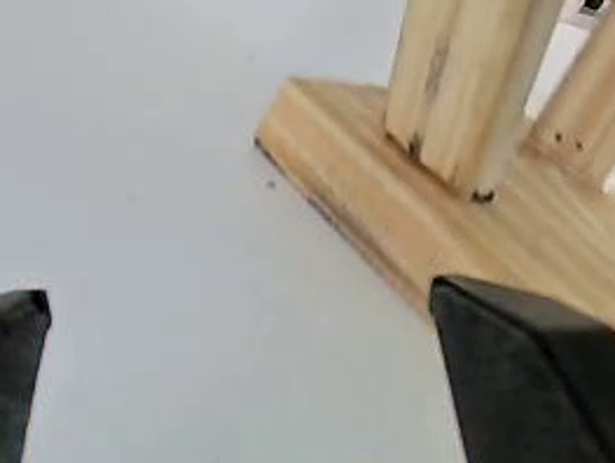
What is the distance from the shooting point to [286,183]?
0.257 m

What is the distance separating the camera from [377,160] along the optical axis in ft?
0.771

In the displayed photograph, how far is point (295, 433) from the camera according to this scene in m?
0.158

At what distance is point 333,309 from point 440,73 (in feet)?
0.275

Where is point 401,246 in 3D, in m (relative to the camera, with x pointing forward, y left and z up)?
(0.223, -0.028, -0.005)

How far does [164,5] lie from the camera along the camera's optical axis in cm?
36.0

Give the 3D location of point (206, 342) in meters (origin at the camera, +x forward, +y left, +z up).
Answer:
(0.170, 0.025, -0.027)

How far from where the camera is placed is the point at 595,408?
0.066 meters

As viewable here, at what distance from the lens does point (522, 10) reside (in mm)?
214

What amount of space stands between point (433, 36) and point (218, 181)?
8.1 cm

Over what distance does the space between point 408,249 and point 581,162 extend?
0.155m

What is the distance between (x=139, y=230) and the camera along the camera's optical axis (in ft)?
0.643

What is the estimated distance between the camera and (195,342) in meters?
0.168

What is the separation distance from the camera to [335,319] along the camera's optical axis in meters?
0.203

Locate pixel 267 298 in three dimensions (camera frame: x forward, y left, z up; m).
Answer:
(0.196, 0.011, -0.019)

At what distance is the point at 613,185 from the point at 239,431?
251 millimetres
